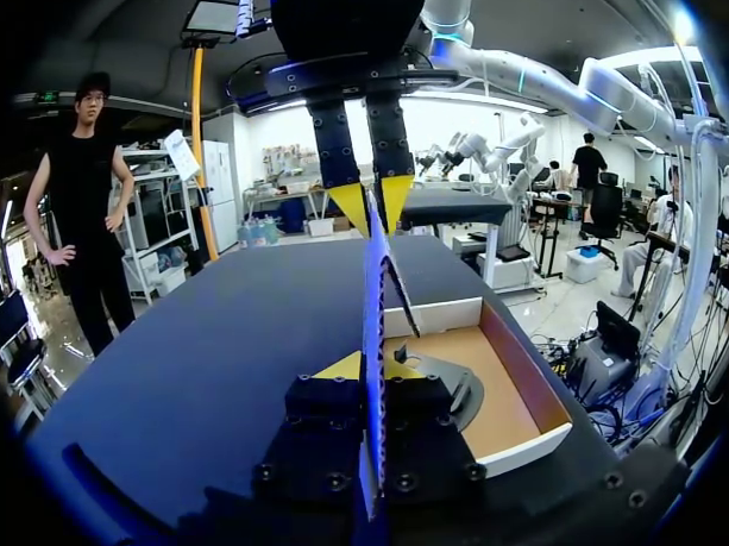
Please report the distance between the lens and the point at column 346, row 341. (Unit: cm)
~29.4 centimetres
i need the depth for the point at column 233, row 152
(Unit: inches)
~152.6 inches
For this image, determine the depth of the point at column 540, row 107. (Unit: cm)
~372.1 centimetres
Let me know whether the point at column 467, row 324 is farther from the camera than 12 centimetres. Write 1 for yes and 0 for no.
1
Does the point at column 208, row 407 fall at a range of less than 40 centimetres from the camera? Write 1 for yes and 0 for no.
1
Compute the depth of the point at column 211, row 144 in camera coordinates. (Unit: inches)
~127.8 inches
